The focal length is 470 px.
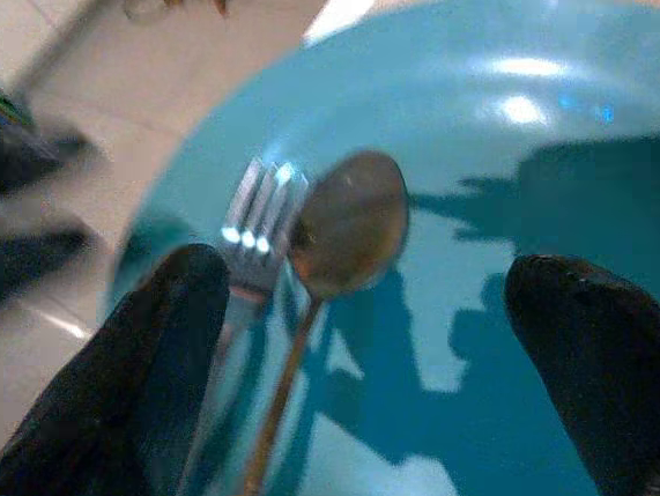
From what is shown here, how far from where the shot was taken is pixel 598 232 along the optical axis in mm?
139

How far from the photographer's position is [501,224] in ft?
0.486

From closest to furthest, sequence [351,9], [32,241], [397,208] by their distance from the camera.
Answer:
[32,241] < [397,208] < [351,9]

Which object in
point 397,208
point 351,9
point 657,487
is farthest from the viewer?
point 351,9

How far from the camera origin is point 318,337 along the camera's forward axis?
149 mm

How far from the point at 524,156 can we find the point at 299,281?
0.281ft

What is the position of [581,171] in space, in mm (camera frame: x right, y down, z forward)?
(80, -24, 146)

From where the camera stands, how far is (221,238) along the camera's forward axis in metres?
0.164

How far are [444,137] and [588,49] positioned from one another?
5.2cm

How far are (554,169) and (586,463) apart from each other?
9.8cm

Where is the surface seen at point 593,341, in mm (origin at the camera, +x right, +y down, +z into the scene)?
(43, 15, 76)

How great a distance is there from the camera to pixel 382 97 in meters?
0.170

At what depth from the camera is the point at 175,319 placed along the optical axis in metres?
0.074

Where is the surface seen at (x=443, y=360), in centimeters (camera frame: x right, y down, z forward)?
(3.3, 3.2, 13.6)

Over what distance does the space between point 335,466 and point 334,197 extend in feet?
0.281

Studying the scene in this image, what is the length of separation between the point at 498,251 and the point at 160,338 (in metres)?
0.109

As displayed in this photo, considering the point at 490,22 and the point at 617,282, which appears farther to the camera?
the point at 490,22

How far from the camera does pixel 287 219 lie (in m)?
0.167

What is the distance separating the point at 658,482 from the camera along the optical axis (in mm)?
63

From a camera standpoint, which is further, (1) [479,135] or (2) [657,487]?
(1) [479,135]

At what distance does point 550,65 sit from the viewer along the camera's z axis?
0.494 feet

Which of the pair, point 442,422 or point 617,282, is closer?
point 617,282
